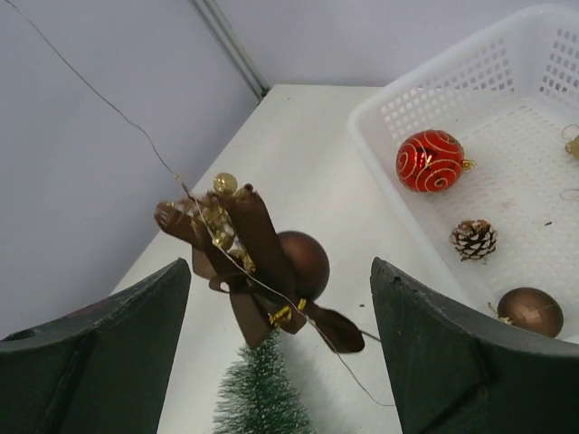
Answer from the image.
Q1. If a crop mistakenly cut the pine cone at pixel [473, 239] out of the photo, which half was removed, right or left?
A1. Right

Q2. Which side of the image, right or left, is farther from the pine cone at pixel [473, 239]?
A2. Left

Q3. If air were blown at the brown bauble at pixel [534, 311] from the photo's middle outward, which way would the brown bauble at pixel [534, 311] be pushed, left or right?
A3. Right

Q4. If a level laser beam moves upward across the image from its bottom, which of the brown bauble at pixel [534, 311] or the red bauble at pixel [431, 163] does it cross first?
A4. The brown bauble

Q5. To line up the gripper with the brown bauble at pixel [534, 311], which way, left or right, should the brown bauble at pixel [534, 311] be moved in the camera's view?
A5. Left

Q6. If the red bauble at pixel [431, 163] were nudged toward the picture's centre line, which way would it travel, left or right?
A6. Left

